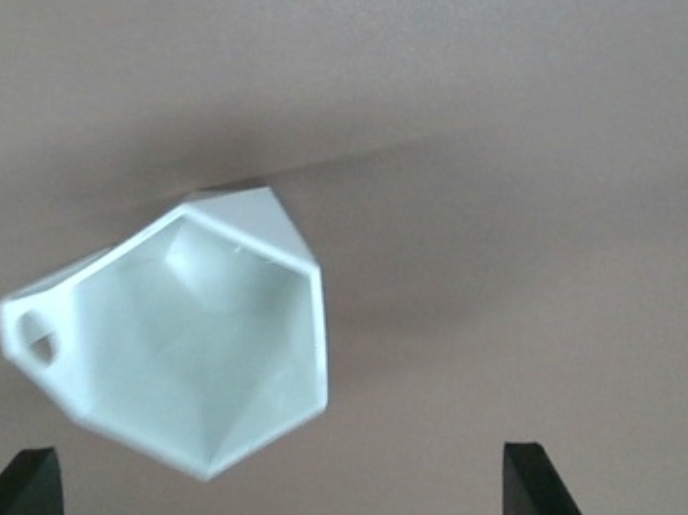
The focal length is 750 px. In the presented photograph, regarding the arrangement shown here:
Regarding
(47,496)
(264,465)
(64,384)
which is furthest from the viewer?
(264,465)

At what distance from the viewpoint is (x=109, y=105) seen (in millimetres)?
309

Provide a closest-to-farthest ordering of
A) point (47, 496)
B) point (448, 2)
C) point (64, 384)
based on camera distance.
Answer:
point (47, 496) → point (64, 384) → point (448, 2)

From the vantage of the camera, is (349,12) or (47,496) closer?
(47,496)

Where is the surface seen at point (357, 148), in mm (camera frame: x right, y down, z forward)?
(6, -47, 316)

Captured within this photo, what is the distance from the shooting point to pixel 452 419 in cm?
35.5

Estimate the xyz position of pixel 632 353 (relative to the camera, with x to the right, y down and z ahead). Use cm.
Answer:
(13.1, 4.3, 34.6)

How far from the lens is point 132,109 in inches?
12.18

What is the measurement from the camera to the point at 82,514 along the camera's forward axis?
371 millimetres

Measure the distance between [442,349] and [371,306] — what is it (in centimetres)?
3.8

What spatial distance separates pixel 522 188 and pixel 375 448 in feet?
0.46

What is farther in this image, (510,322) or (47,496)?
(510,322)

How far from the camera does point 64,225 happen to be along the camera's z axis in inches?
12.73

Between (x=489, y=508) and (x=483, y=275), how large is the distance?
11.7 centimetres

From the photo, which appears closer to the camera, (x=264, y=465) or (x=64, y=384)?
(x=64, y=384)

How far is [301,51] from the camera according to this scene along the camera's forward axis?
0.996 feet

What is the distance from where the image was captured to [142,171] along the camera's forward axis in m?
0.32

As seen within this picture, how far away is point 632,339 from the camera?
34.4 centimetres

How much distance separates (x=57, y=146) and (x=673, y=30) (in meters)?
0.26

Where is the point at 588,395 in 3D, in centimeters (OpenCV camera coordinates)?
(11.2, 6.3, 35.2)

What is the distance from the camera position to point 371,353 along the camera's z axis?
0.35m

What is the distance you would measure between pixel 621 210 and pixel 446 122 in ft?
0.28

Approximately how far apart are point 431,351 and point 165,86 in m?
0.17
